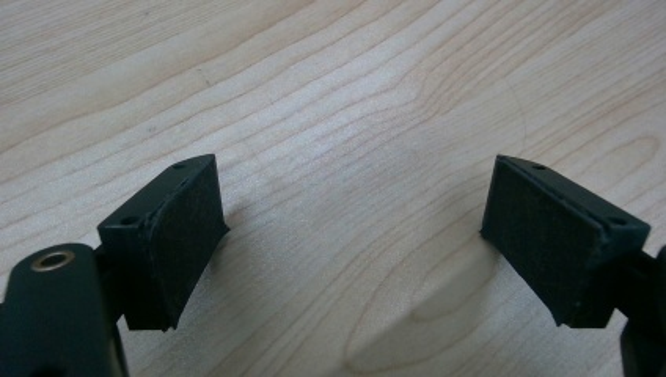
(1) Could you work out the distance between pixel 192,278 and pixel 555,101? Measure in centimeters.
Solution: 13.5 cm.
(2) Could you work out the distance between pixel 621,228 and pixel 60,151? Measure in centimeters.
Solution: 15.6 cm.
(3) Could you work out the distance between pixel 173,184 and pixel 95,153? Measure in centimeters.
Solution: 6.0 cm.
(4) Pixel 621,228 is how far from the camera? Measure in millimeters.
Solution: 62 mm.
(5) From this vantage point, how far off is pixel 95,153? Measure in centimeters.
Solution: 11.5 cm.
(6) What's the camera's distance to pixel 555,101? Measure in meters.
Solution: 0.126 m.
